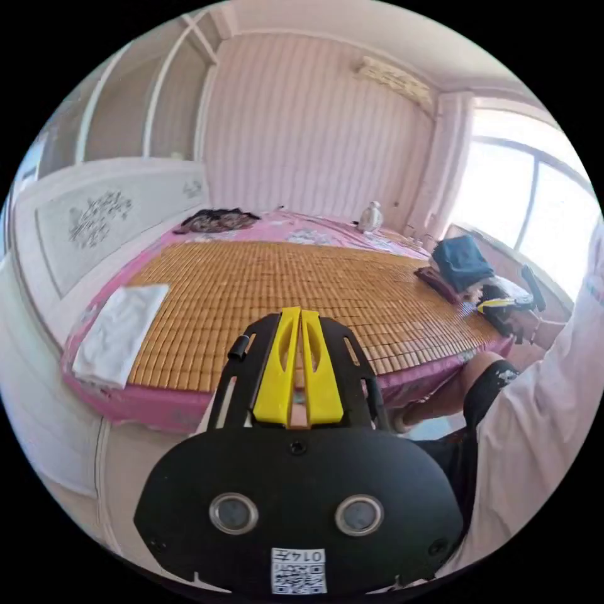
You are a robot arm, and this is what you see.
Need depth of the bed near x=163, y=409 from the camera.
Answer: That's 26.1 cm.
